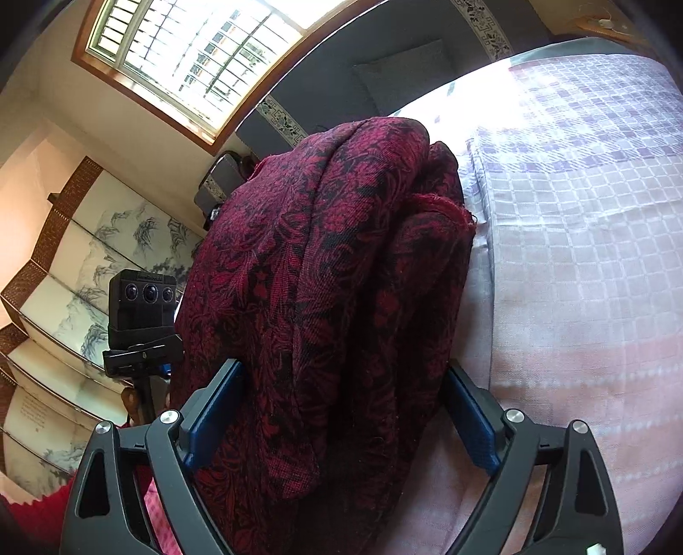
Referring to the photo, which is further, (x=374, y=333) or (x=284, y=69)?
(x=284, y=69)

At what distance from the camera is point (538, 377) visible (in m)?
0.076

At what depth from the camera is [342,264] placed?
81mm

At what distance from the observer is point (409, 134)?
9.7cm

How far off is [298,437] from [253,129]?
144.9 cm

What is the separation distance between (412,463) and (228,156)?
1701mm

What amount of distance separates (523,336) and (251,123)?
57.19 inches

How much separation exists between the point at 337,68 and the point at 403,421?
1.183 m

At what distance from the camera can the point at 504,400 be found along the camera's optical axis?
0.264 feet

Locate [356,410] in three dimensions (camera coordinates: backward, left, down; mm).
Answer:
(-85, -5, 42)

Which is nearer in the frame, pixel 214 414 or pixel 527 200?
pixel 214 414

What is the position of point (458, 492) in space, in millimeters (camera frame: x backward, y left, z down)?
(-78, -50, 86)

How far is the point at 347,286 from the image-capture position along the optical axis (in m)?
0.081

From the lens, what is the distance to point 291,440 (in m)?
0.084

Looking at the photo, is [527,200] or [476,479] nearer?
[476,479]

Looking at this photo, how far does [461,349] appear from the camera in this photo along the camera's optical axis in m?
0.115

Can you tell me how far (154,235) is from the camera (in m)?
1.725

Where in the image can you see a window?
(192,56)

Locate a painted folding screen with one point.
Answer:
(64,299)
